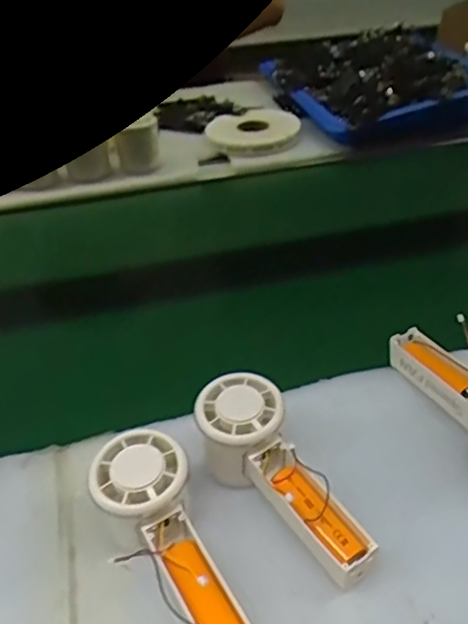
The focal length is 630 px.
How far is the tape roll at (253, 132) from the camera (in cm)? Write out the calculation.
Edge pixels: (208, 140), (300, 122)
Physical size ≈ 13.1 cm
Apparent size = √((300 − 208)² + (140 − 122)²) = 94 px
Distance from the camera = focal length × physical size / apparent size = 630 × 13.1 / 94 = 87.8 cm
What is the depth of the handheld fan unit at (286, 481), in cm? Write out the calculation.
Edge pixels: (214, 379), (345, 587)
Physical size ≈ 16.0 cm
Apparent size = √((345 − 214)² + (587 − 379)²) = 246 px
Distance from the camera = focal length × physical size / apparent size = 630 × 16.0 / 246 = 41.0 cm
